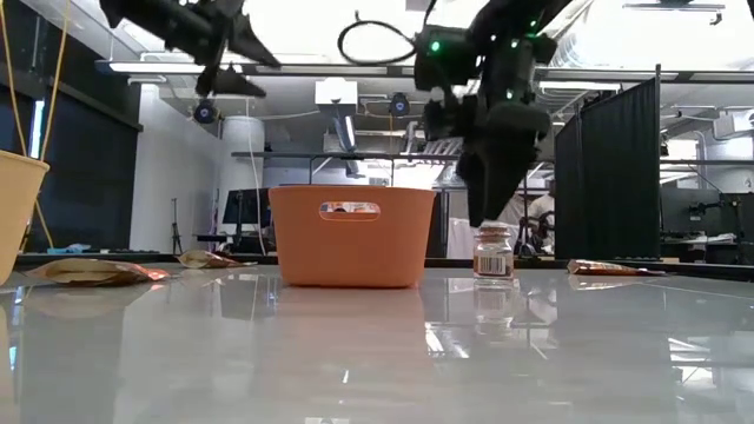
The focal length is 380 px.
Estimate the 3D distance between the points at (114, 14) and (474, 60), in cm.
45.2
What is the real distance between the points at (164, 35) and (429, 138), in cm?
38.4
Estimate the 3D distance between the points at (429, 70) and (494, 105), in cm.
13.0
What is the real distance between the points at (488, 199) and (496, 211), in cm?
1.4
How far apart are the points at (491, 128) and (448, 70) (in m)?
0.088
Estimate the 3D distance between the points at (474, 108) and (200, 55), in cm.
38.3
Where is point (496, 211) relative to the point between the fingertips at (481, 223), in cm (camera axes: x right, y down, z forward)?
0.4, -1.3, -3.9
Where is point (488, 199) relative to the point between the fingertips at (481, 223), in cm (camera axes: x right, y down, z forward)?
-0.4, -2.4, -4.0
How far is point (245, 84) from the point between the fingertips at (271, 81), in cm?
4.8
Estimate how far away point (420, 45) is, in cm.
43.2
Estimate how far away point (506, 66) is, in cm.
41.0
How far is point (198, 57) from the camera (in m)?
0.534
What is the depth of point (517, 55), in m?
0.410
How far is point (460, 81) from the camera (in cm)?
43.9
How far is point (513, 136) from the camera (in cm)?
35.3
